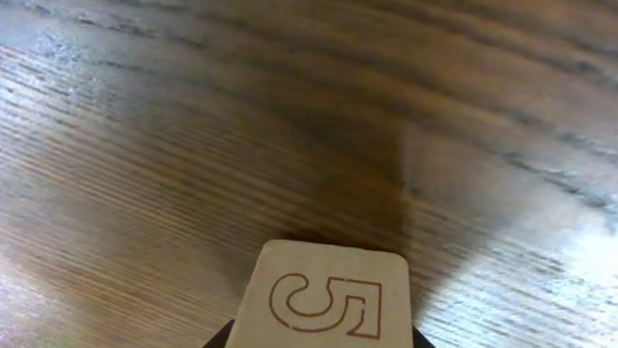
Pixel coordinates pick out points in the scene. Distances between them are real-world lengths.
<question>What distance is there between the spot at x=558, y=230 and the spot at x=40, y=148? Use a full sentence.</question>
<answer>The distance of the spot at x=558, y=230 from the spot at x=40, y=148 is about 108 mm.</answer>
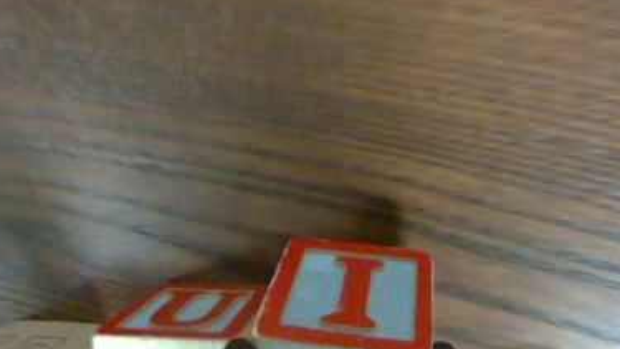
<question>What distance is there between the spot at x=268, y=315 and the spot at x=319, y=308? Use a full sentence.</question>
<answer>The distance of the spot at x=268, y=315 from the spot at x=319, y=308 is about 9 mm.</answer>
